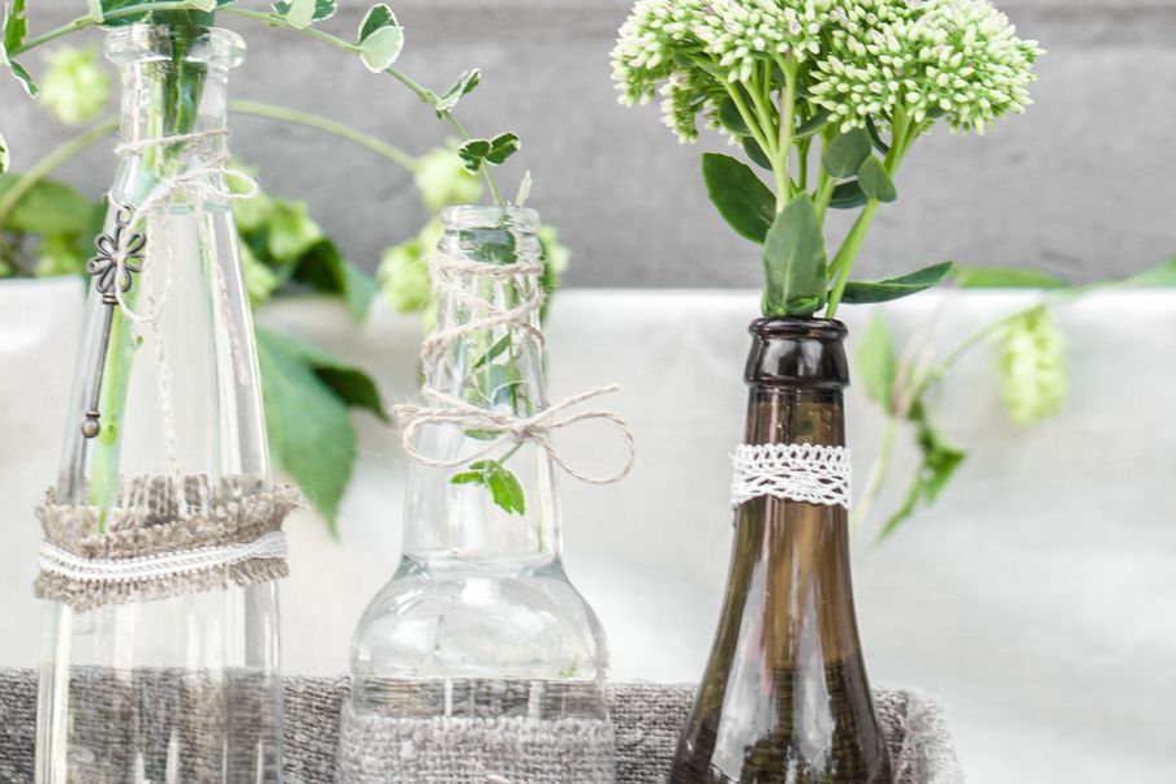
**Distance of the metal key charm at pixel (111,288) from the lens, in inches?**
The metal key charm at pixel (111,288) is at a depth of 22.0 in.

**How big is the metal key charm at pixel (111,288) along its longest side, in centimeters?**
End to end, the metal key charm at pixel (111,288) spans about 5.9 cm.

